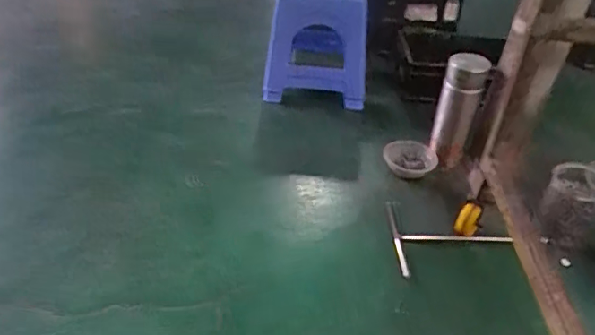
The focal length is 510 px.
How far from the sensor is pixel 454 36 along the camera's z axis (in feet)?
5.978

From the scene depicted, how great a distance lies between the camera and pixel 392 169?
114.8cm

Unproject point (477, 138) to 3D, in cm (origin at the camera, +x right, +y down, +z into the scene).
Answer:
(40.8, -6.6, 116.6)

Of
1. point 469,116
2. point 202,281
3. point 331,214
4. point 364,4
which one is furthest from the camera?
point 364,4

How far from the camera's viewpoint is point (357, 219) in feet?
3.447

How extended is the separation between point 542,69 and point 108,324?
0.844 metres

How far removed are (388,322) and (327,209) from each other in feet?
0.994

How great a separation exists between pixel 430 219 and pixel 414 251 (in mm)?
242

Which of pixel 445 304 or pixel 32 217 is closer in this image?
pixel 445 304

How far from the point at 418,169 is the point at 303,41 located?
507mm

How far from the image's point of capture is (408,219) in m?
1.171

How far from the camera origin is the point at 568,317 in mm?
667

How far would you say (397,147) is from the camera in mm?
1157

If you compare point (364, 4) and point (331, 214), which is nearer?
point (331, 214)

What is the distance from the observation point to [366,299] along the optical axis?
2.844 ft

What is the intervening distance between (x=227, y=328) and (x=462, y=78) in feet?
2.327

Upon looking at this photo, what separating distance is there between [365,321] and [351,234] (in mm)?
218

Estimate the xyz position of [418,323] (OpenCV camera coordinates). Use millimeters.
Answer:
(197, 255, 838)

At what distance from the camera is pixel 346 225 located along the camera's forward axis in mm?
1032

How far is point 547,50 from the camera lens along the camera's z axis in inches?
35.46

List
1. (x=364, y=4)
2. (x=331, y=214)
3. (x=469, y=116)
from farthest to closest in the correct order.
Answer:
(x=364, y=4)
(x=469, y=116)
(x=331, y=214)

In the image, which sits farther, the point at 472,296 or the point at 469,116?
the point at 469,116

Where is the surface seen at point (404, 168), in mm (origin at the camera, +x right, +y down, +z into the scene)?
(240, 3, 1149)
